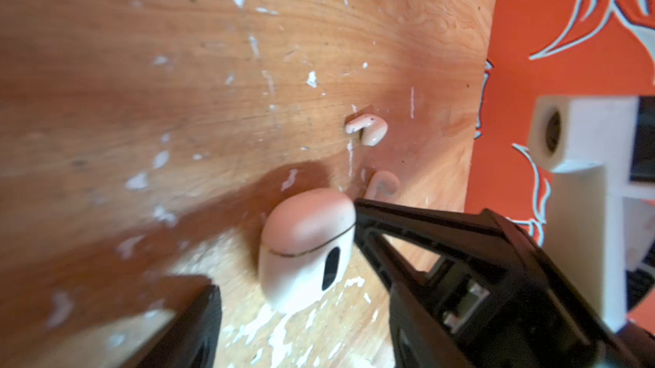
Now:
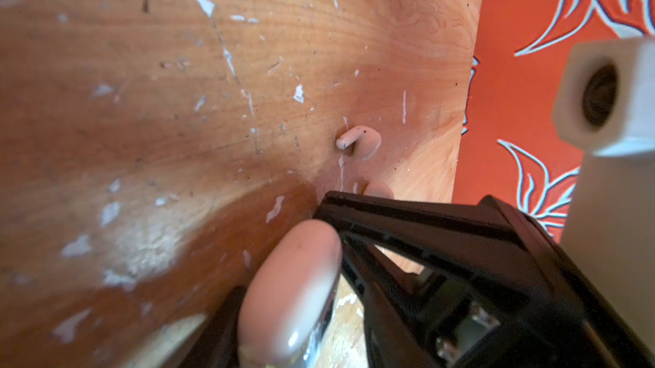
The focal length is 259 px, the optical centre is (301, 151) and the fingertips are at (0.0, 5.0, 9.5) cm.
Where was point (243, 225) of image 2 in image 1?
[262, 189]
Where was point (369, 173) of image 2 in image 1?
[377, 161]
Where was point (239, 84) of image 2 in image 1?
[262, 66]
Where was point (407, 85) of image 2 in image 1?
[415, 82]
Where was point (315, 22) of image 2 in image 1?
[327, 17]
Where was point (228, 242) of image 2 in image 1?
[249, 202]
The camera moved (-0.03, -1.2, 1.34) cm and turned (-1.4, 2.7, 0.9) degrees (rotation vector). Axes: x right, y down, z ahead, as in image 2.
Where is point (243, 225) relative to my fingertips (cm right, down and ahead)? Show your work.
Match in image 1: (262, 189)
Lens distortion: small
Without the rotation = (262, 189) rotated by (1.4, -2.7, -0.9) degrees = (250, 184)
Shift in y = 184 - 225 = -41 px
Pixels from centre = 184 - 151 = 33 px
Depth = (focal length * move down - pixels from centre * move ahead) / shift = (259 * (-1.2) - 33 * 1.34) / (-41) = (-310.8 - 44.22) / (-41) = -355.02 / (-41) = 8.7 cm
Right of the camera ≈ -1.9 cm
Down from the camera ≈ 2.3 cm
From the fingertips = (right, down, depth) - fingertips = (-1.9, 2.3, 8.7) - (0.0, 5.0, 9.5) = (-1.9, -2.7, -0.8) cm
Between the fingers? no
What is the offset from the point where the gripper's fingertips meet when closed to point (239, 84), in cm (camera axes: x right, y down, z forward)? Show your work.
Match in image 1: (262, 66)
Lens distortion: small, but non-square pixels can throw off triangulation
Depth ≈ 8.0 cm
Right of the camera = (x - centre x) * depth / focal length = (239 - 301) * 8.0 / 259 = -1.9 cm
Down from the camera = (y - centre y) * depth / focal length = (84 - 151) * 8.0 / 259 = -2.1 cm
From the fingertips = (right, down, depth) - fingertips = (-1.9, -2.1, 8.0) - (0.0, 5.0, 9.5) = (-1.9, -7.1, -1.5) cm
Between the fingers? no
